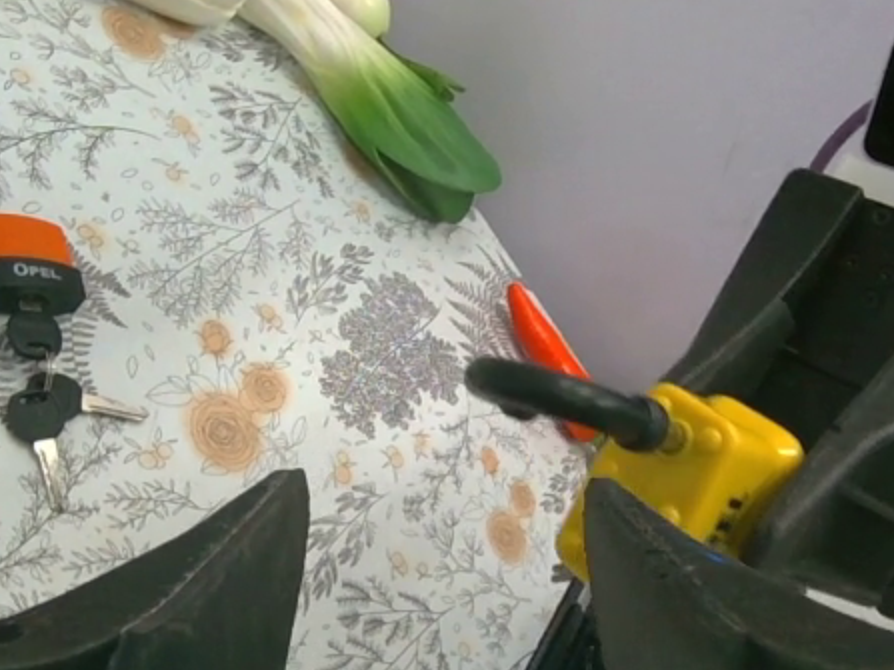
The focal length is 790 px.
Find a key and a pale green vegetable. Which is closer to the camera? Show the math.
Key: pixel (33, 419), depth ~ 33.5 cm
Pale green vegetable: pixel (411, 135), depth ~ 57.9 cm
Comparison: 33.5 < 57.9
Closer to the camera: key
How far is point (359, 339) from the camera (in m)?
0.519
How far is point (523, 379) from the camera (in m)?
0.128
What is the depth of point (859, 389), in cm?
21.7
